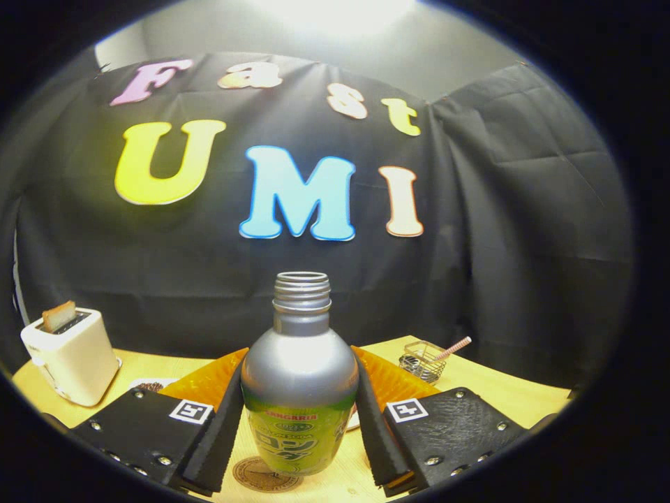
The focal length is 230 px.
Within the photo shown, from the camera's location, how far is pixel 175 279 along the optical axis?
0.469 m

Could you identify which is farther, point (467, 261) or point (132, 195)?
point (467, 261)

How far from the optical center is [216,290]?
514mm

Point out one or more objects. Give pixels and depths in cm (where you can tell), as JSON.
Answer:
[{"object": "striped straw", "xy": [453, 348], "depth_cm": 37.7}, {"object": "light wooden table", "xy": [521, 398]}, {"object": "round brownish coaster", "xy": [264, 475]}, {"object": "small clear cup", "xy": [421, 360]}, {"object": "cream toaster", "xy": [71, 355]}, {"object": "bottle", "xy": [299, 381], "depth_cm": 8.5}]

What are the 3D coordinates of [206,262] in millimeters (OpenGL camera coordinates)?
(-317, -29, -506)

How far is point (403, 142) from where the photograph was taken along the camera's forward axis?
818 millimetres

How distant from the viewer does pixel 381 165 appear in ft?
2.474

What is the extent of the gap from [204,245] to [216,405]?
527 mm

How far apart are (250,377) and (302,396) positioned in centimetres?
2.9

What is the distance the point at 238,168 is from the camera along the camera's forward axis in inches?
21.33

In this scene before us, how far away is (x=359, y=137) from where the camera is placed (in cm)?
72.1

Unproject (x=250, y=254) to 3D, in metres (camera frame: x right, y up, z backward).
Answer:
(-0.213, -0.008, -0.556)

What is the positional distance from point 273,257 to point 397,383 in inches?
20.77

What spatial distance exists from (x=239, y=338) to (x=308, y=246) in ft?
1.142

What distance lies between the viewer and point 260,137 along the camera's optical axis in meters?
0.570

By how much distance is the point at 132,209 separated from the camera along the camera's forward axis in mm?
413

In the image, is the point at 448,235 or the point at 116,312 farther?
the point at 448,235
